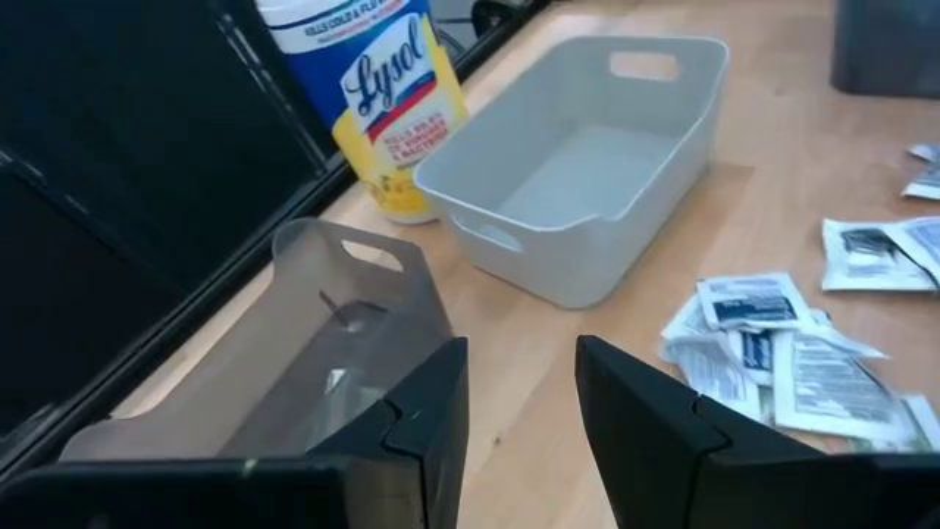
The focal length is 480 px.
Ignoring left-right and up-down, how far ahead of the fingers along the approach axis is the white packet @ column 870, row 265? 139 mm
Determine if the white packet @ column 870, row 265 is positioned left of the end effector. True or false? false
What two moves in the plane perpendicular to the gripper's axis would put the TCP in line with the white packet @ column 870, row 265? right 199 mm, down 28 mm
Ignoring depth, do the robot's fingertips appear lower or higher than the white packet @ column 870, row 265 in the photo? lower
